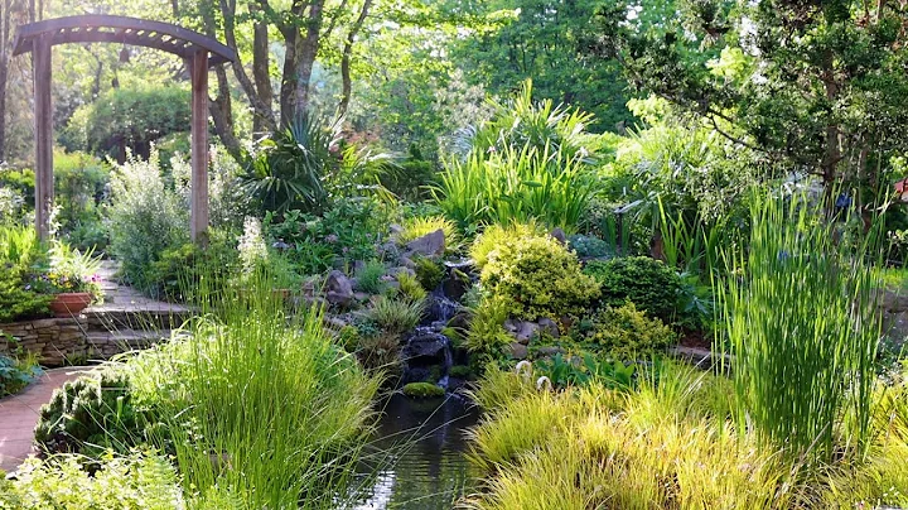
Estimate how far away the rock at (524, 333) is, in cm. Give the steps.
Edge pixels: (505, 327), (539, 327)
Real size ≈ 29.9 cm
Size in the image = 539 - 505 = 34 px
Focal length ≈ 860 px
Distance = focal length × real size / size in the image = 860 × 29.9 / 34 = 756.3 cm
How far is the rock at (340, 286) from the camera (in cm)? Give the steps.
Edge pixels: (339, 270), (339, 307)
Real size ≈ 33.5 cm
Size in the image = 307 - 270 = 37 px
Distance = focal length × real size / size in the image = 860 × 33.5 / 37 = 778.6 cm
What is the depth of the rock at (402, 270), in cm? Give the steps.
Edge pixels: (388, 272), (414, 270)
Real size ≈ 26.1 cm
Size in the image = √((414 - 388)² + (272 - 270)²) = 26 px
Distance = focal length × real size / size in the image = 860 × 26.1 / 26 = 863.3 cm
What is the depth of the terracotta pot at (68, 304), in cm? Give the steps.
Edge pixels: (50, 303), (91, 302)
Real size ≈ 30.4 cm
Size in the image = √((91 - 50)² + (303 - 302)²) = 41 px
Distance = focal length × real size / size in the image = 860 × 30.4 / 41 = 637.7 cm
